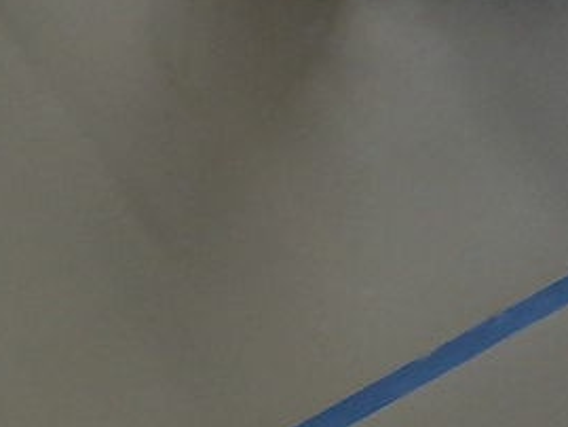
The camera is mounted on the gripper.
As far as I can tell, pixel [488, 13] is 0.432m from the camera.
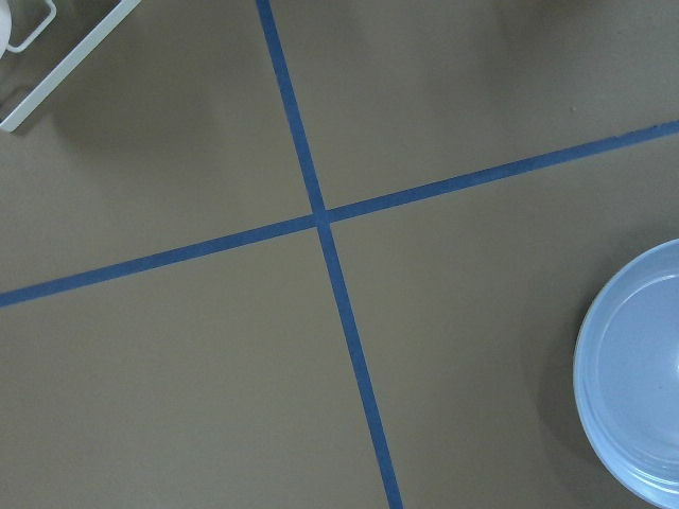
As far as I can tell, pixel [566, 363] is 0.377m from the camera.
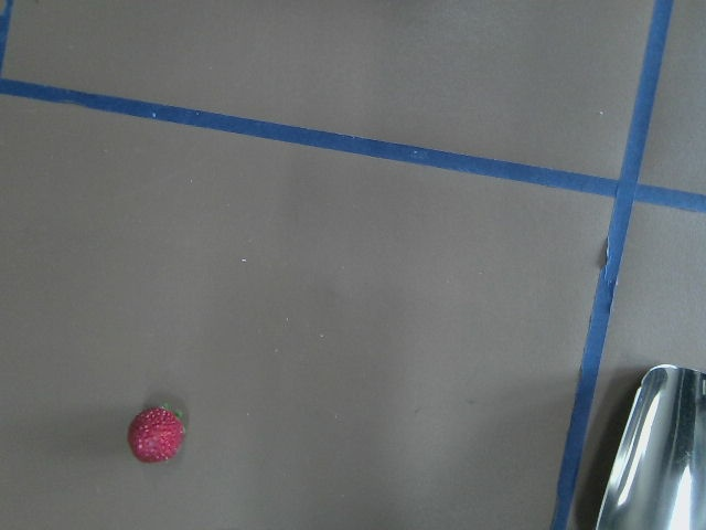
As far as I can tell, pixel [478, 128] is 0.298m from the camera.
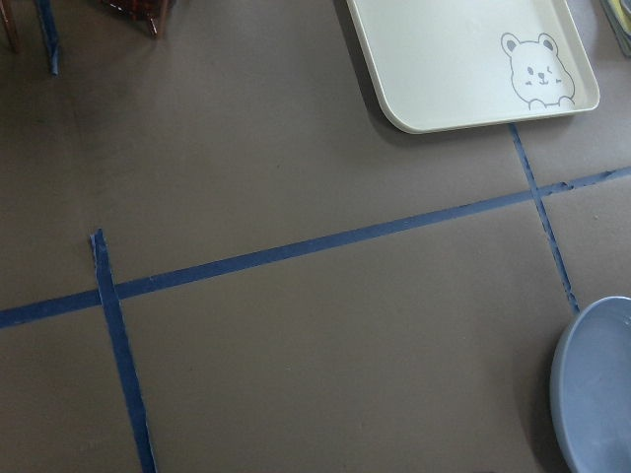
As far as I can tell, pixel [574, 37] is 0.532m from the camera.
